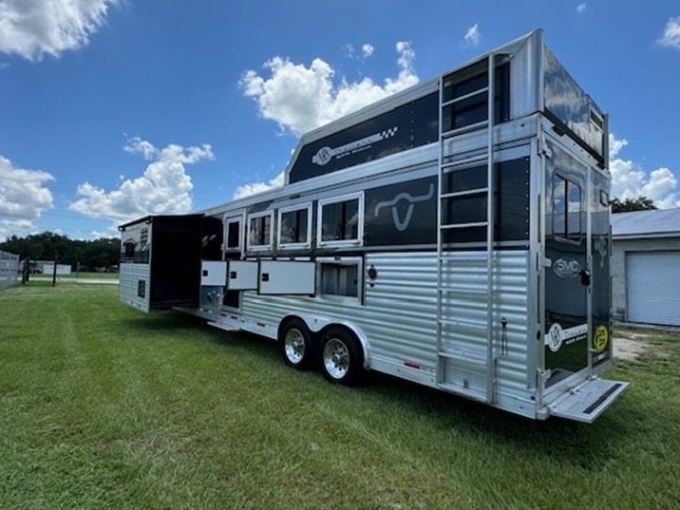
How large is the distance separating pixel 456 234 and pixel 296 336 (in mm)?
3064

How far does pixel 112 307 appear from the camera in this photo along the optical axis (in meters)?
13.1

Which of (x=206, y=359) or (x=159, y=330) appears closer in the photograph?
(x=206, y=359)

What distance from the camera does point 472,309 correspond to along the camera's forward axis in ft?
11.9

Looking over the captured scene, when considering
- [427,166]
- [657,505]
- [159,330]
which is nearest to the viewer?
[657,505]

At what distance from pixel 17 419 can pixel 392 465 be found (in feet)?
11.7

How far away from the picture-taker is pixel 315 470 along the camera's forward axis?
10.2 feet

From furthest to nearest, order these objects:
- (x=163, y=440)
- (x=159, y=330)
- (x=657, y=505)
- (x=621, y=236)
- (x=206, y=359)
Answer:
(x=621, y=236)
(x=159, y=330)
(x=206, y=359)
(x=163, y=440)
(x=657, y=505)

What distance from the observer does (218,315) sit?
26.1ft

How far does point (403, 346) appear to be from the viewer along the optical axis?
430 cm

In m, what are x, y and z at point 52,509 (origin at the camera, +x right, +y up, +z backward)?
(-1.83, -1.62, -2.53)

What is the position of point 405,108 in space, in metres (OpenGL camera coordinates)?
(0.73, 1.65, -4.55)

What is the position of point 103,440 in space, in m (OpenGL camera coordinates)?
(-2.06, -1.62, -3.47)

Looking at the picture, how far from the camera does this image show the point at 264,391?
4.85m

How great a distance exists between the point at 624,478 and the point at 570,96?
130 inches

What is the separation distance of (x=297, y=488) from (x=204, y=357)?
405 centimetres

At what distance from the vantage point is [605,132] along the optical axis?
4727mm

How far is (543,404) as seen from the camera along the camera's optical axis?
328 cm

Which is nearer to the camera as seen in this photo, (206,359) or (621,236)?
(206,359)

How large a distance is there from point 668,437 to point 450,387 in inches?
82.1

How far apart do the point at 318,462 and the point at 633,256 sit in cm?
1220

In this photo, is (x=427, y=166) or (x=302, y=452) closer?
(x=302, y=452)

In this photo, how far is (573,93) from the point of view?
3.96m
